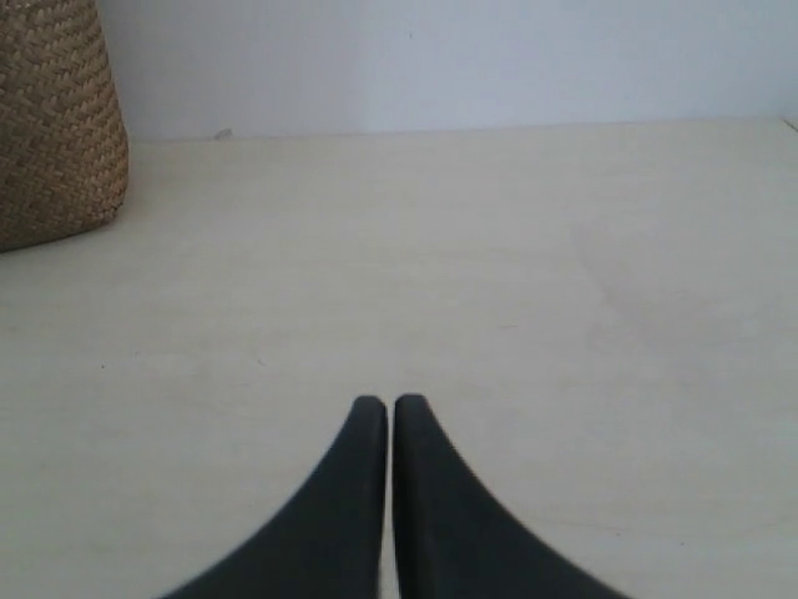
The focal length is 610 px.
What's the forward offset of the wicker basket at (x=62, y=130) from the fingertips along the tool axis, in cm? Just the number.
37.5
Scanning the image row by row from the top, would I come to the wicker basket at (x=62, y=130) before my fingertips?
yes
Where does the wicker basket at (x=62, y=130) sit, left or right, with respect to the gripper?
left
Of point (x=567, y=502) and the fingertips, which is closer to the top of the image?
the fingertips
